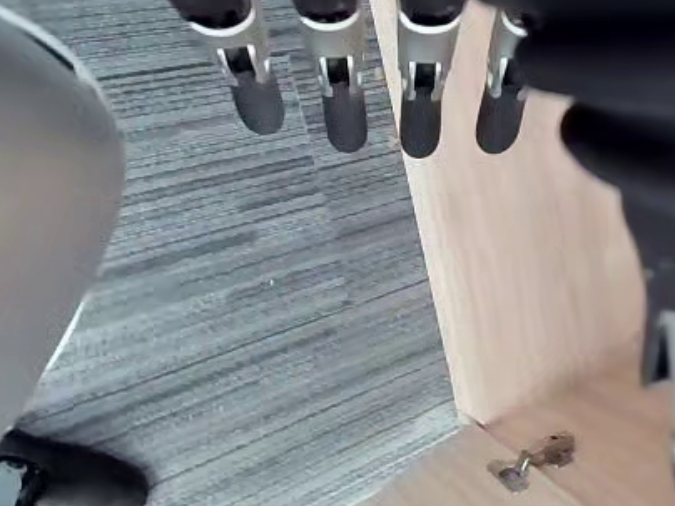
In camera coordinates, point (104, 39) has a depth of 54.0cm.
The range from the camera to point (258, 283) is 61.6cm.
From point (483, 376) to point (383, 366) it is 13.4cm.
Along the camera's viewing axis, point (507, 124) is 14.3cm out.
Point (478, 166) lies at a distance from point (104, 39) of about 42.8cm.
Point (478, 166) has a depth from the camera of 61.6cm.
